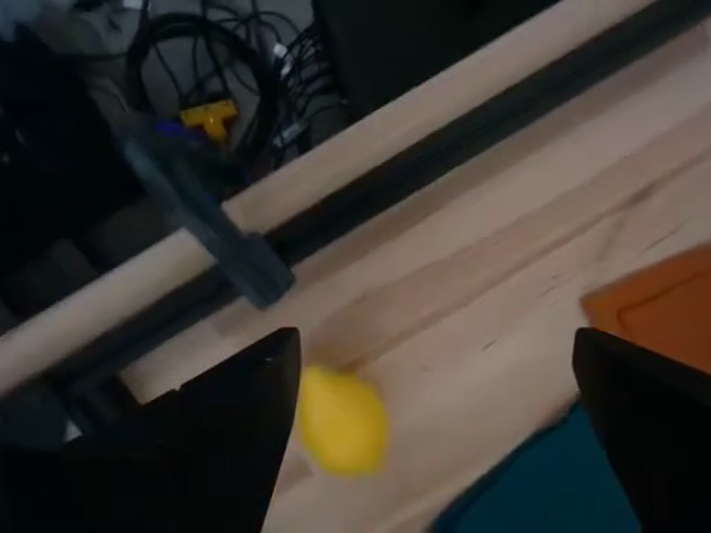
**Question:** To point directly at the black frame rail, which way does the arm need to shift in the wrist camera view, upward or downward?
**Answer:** Camera frame says up.

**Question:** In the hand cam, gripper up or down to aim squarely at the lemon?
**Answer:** In the picture, down.

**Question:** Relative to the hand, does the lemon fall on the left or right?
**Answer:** Left for the lemon.

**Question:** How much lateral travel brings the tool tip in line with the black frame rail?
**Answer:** It comes to 0.5 cm to the left.

